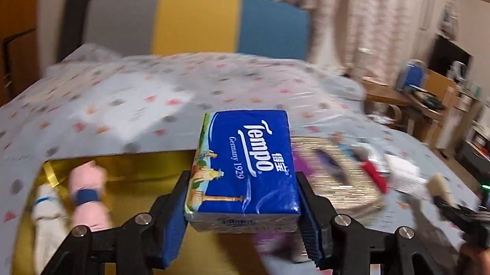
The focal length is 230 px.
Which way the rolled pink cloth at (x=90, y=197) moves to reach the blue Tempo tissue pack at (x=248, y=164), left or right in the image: right.
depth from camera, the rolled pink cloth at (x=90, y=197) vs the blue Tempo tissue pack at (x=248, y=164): farther
